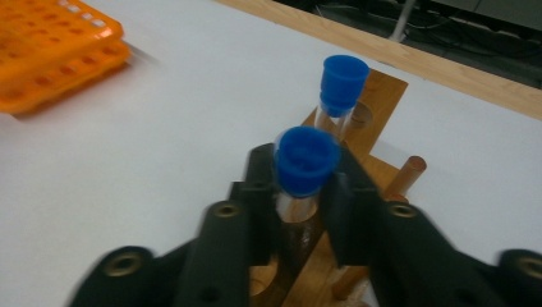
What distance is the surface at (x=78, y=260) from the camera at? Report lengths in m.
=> Roughly 0.174 meters.
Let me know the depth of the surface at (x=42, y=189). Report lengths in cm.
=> That's 20.4 centimeters.
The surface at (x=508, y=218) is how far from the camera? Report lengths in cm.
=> About 20.2 centimeters from the camera.
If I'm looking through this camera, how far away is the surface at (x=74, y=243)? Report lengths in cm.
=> Roughly 18.1 centimeters.
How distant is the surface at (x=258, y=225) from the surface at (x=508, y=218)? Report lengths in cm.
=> My estimate is 21.8 centimeters.
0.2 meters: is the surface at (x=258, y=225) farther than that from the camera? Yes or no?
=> No
